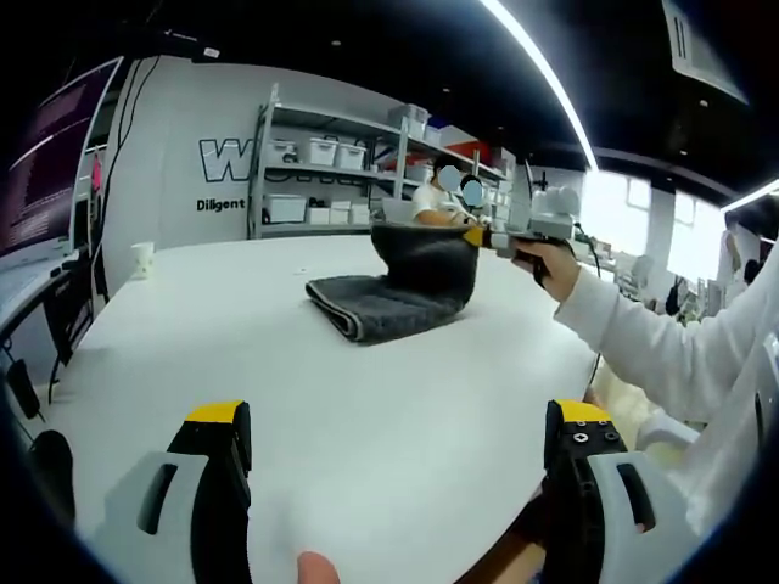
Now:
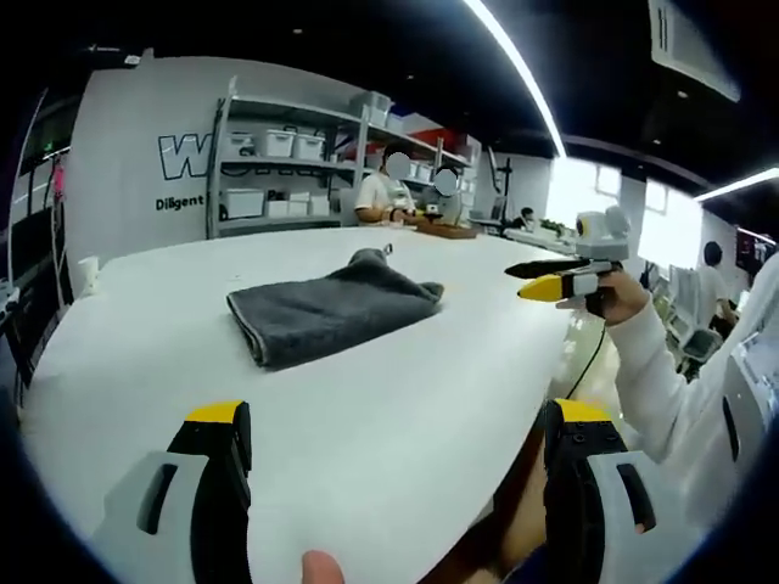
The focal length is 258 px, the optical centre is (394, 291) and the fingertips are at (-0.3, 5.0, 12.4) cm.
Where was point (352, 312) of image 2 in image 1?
[428, 301]
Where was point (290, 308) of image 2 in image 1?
[371, 295]
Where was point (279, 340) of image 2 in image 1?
[372, 319]
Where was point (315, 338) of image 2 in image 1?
[402, 320]
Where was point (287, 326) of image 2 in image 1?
[374, 309]
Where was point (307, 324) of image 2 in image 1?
[391, 308]
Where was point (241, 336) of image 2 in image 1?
[324, 318]
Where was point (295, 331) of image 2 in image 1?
[384, 313]
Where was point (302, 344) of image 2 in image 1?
[391, 324]
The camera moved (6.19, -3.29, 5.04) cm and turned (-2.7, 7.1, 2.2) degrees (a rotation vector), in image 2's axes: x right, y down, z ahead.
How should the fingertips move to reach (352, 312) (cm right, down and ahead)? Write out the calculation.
Match in image 1: (428, 301)
Lens distortion: small
With the camera's turn undone = (428, 301) rotated by (2.7, -7.1, -2.2) degrees = (396, 288)
Shift in x = 396 - 352 = 44 px
Pixels from centre = 396 - 394 = 2 px
Depth = (focal length × move right - pixels from centre × move ahead) / shift = (258 × 6.19 - 2 × 5.04) / 44 = (1597.02 - 10.08) / 44 = 1586.94 / 44 = 36.1 cm
Right of the camera = (x - centre x) × depth / focal length = (352 - 394) × 36.1 / 258 = -5.9 cm
Down from the camera = (y - centre y) × depth / focal length = (312 - 291) × 36.1 / 258 = 2.9 cm
From the fingertips = (right, down, depth) - fingertips = (-5.9, 2.9, 36.1) - (-0.3, 5.0, 12.4) = (-5.6, -2.1, 23.7) cm
Between the fingers? no
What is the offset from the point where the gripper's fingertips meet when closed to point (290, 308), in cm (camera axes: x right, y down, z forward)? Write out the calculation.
Match in image 1: (371, 295)
Lens distortion: too large to triangulate
Estimated depth ≈ 34.0 cm
Right of the camera ≈ -14.5 cm
Down from the camera ≈ 2.3 cm
From the fingertips = (right, down, depth) - fingertips = (-14.5, 2.3, 34.0) - (-0.3, 5.0, 12.4) = (-14.2, -2.7, 21.6) cm
Between the fingers? no
